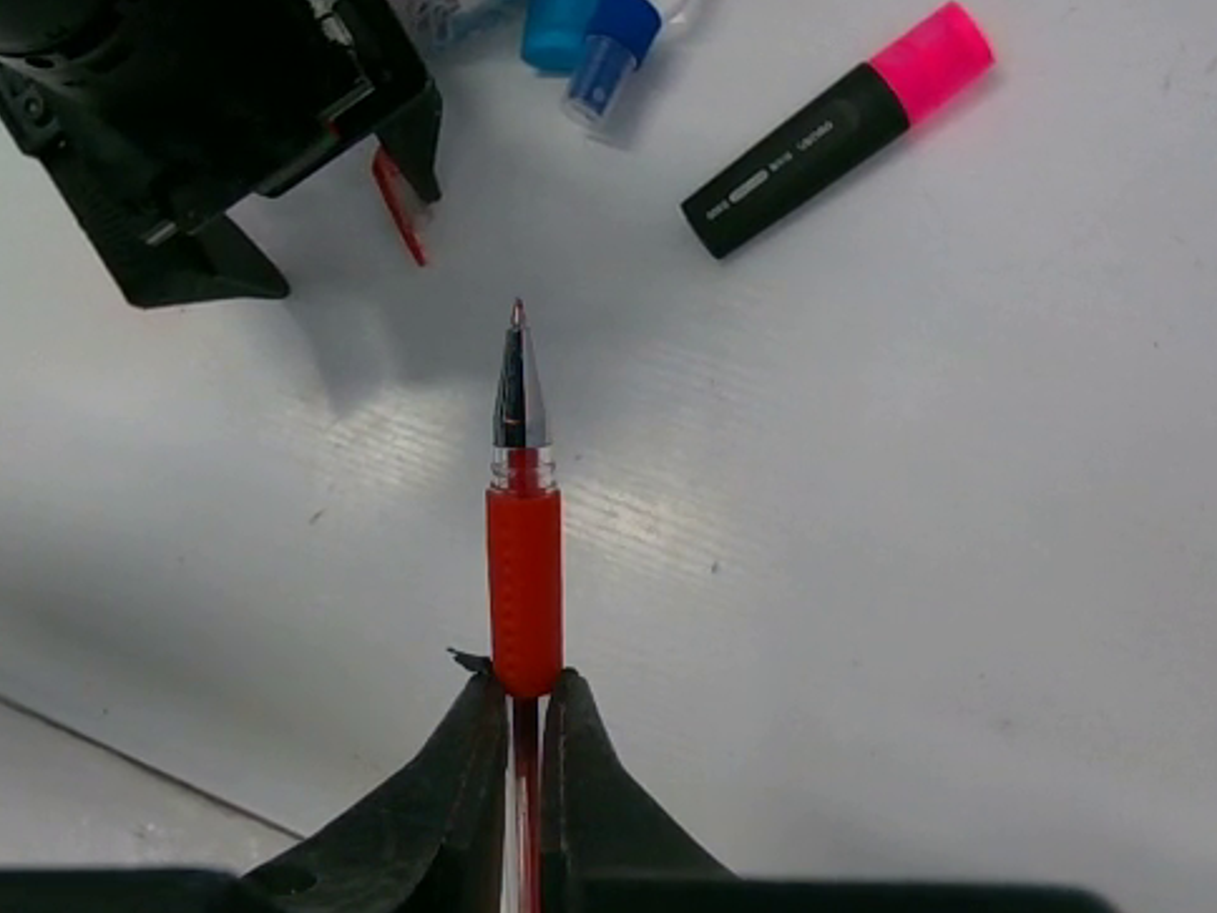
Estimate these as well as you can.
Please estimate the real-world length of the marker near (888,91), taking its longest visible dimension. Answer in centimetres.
Approximately 10.5 centimetres.
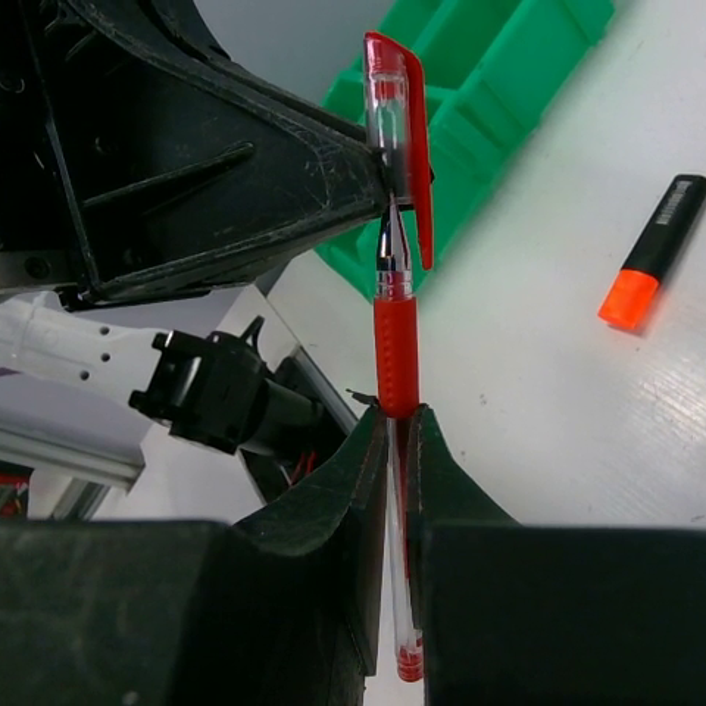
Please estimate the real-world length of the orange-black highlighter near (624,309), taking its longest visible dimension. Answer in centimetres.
Approximately 10.6 centimetres.
